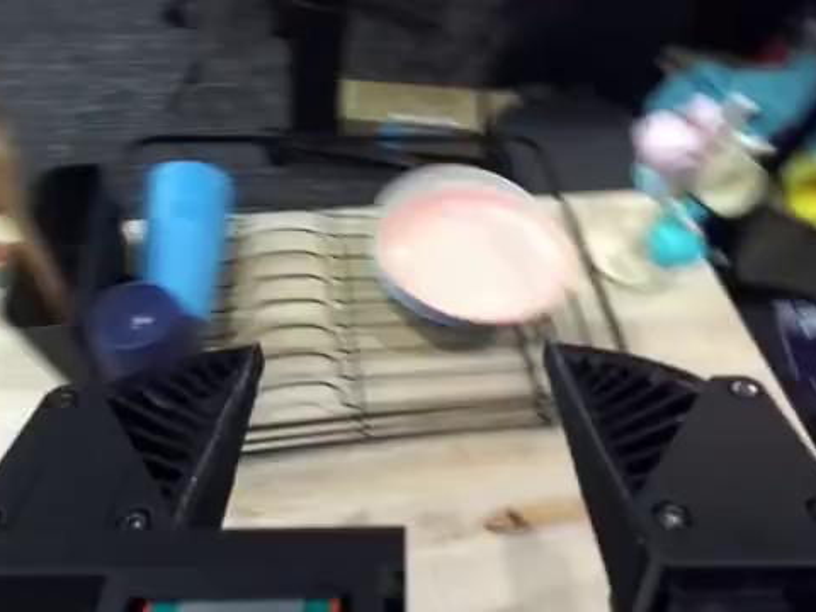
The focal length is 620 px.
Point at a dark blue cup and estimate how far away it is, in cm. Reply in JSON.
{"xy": [140, 328], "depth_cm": 37.9}
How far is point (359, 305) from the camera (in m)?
0.60
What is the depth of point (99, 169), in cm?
49.8
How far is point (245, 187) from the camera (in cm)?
186.6
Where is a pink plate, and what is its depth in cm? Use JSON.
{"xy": [473, 252], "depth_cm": 59.9}
